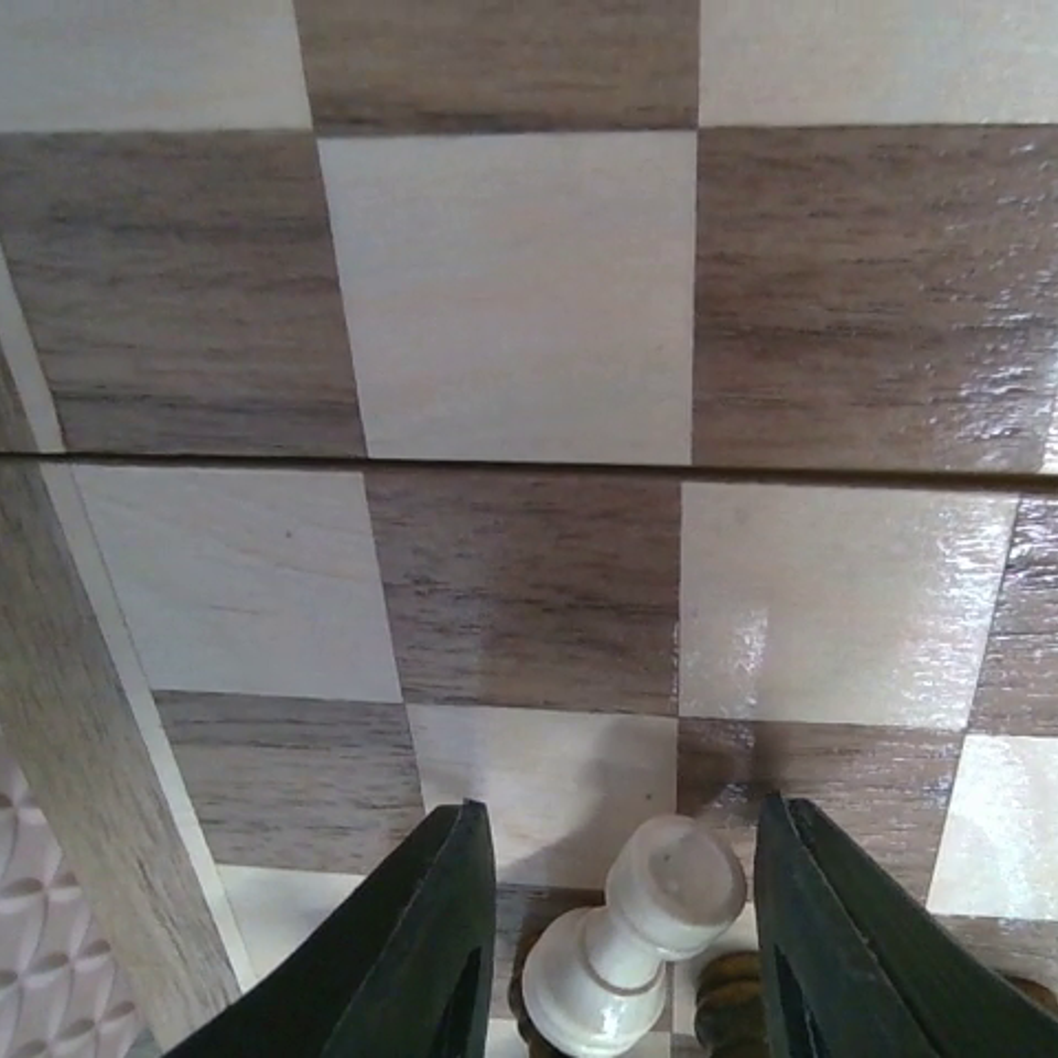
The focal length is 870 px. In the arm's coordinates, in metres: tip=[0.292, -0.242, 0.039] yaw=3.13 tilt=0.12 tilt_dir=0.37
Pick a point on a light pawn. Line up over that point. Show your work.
Light pawn: at (635, 937)
Where the gripper would land: (627, 851)
Offset right in the picture ≈ 0.002 m
Offset up in the picture ≈ -0.008 m
Picture right, in the arm's axes = (cos(yaw), sin(yaw)) = (cos(3.13), sin(3.13)) = (-1.000, 0.012)
Picture up, in the arm's axes = (-sin(yaw), cos(yaw)) = (-0.012, -1.000)
Move = offset right × picture right + offset up × picture up = 0.002 × (-1.000, 0.012) + (-0.008) × (-0.012, -1.000) = (-0.002, 0.008) m
Target = tip + move = (0.292, -0.242) + (-0.002, 0.008) = (0.290, -0.234) m
Distance to move = √((-0.002)² + 0.008²) = 0.008 m
Lined up to begin with (within 0.02 m)? 0.008 < 0.02, so yes
